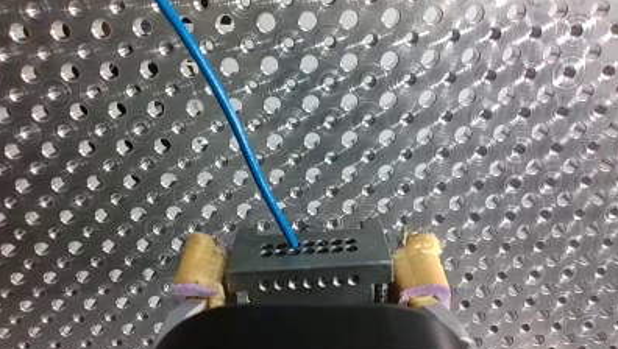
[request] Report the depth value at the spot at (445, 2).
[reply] 240 mm
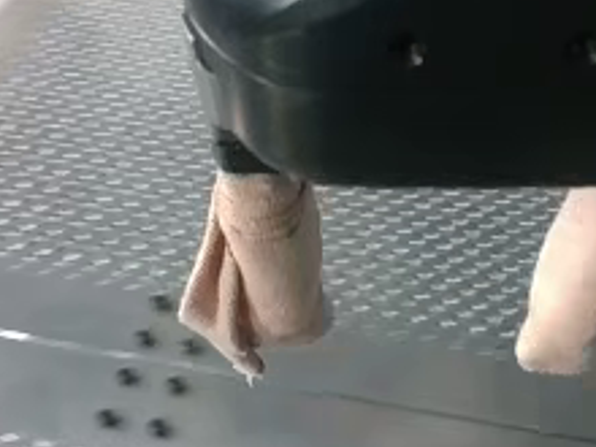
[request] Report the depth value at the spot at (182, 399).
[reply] 503 mm
